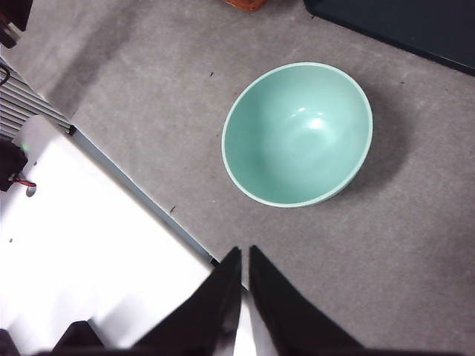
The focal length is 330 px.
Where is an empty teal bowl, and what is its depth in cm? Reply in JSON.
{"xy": [297, 133], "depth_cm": 31.2}
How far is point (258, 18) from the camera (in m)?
0.37
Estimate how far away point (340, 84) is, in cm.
26.0
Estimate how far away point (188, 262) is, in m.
0.32
